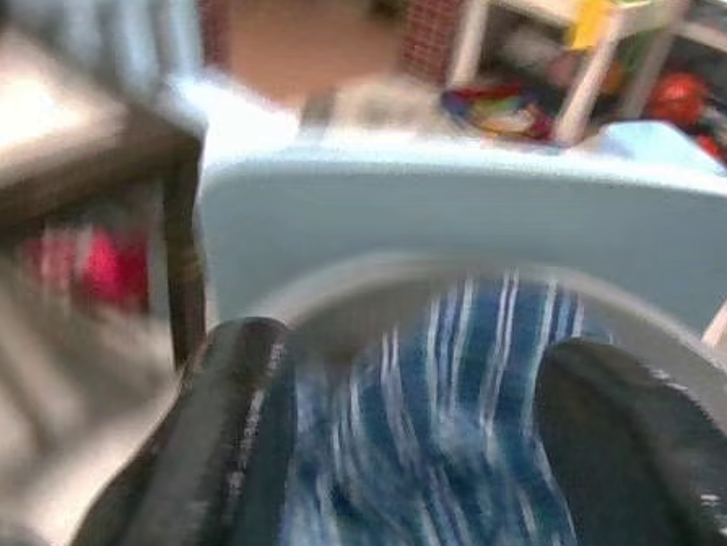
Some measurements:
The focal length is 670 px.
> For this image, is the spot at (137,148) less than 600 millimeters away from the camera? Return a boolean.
False
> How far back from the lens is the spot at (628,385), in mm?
The camera is 79 millimeters from the spot at (628,385).
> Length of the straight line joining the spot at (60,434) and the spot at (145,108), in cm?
Best guess: 49.0 centimeters.
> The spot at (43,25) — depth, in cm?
Estimated at 109.9 centimeters.
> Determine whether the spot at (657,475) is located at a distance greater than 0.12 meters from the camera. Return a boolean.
False
